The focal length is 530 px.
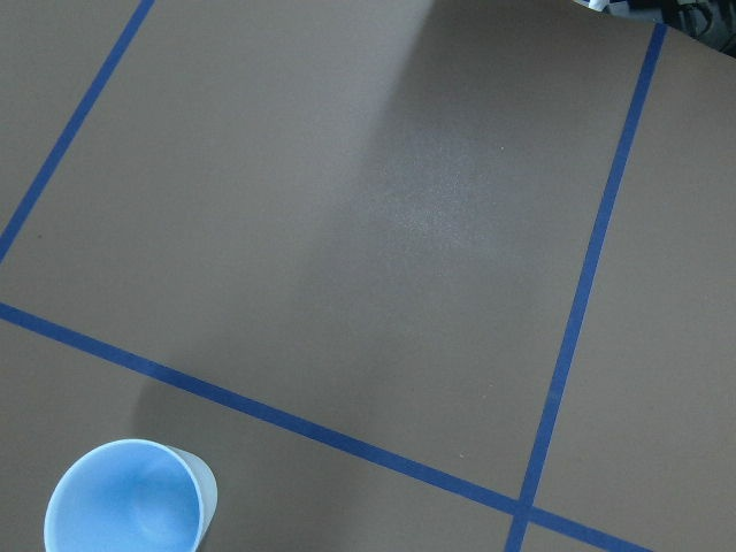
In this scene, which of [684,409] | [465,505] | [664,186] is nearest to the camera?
[465,505]

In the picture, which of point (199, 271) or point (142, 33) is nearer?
point (199, 271)

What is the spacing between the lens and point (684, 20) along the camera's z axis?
0.465m

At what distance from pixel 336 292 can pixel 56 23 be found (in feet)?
1.015

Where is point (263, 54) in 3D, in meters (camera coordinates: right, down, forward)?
(-0.083, -0.175, 0.422)

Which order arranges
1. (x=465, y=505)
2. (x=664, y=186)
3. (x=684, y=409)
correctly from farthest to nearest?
(x=664, y=186) > (x=684, y=409) > (x=465, y=505)

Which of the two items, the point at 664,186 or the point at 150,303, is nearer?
the point at 150,303

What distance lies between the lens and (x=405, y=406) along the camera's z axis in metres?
0.364

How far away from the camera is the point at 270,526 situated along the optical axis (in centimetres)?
34.2

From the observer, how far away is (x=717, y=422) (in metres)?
0.374

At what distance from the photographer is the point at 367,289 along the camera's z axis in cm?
38.2

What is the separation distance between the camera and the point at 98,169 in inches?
15.39

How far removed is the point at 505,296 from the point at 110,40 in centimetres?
36.3

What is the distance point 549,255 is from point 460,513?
0.631ft

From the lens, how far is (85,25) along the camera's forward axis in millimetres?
418

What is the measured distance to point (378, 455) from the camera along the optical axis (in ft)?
1.167

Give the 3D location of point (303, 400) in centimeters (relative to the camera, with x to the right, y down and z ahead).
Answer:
(-4.4, 8.6, 36.1)

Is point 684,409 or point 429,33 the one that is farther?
point 429,33

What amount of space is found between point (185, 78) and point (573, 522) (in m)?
0.427

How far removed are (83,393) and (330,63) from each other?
303mm

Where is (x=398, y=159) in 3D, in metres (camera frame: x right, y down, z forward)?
(0.023, -0.088, 0.407)

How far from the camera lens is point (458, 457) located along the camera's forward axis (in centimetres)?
35.9

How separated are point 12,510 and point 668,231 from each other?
496mm
